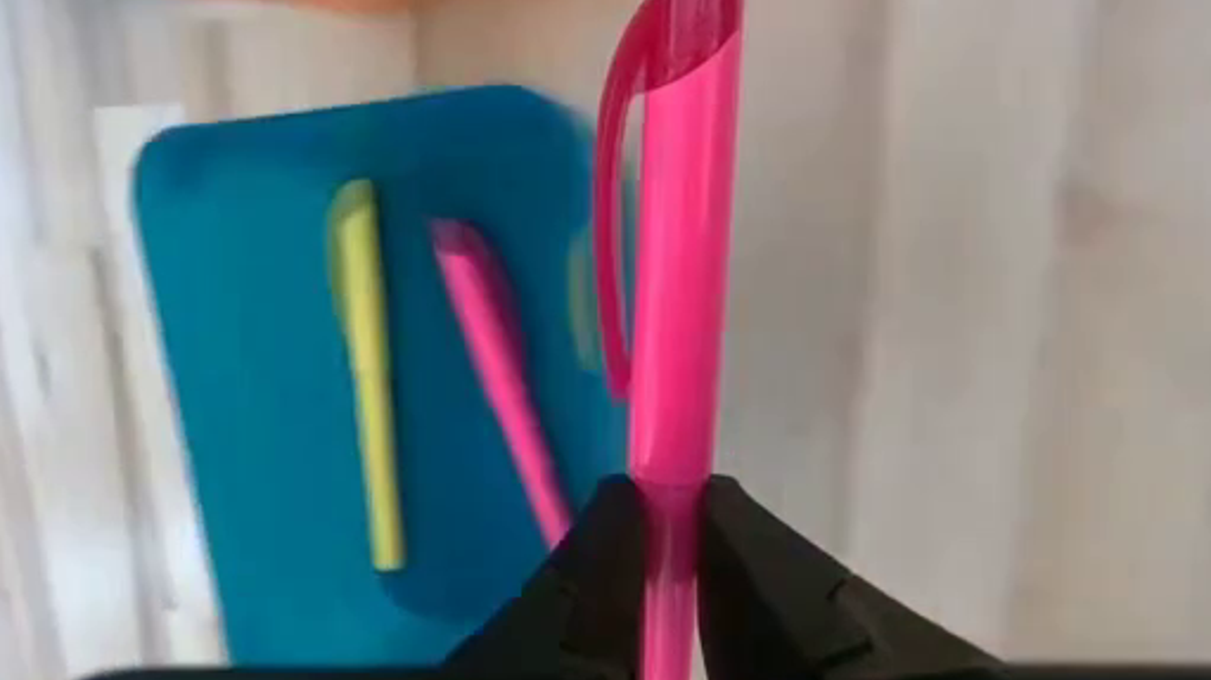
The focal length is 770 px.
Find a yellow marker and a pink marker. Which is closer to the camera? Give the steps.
Yellow marker: pixel (356, 280), depth ≈ 24.7 cm
Pink marker: pixel (674, 67), depth ≈ 8.3 cm
Comparison: 8.3 < 24.7
Closer: pink marker
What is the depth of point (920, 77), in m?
0.20
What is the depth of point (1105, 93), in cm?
18.7
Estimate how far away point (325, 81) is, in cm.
24.5
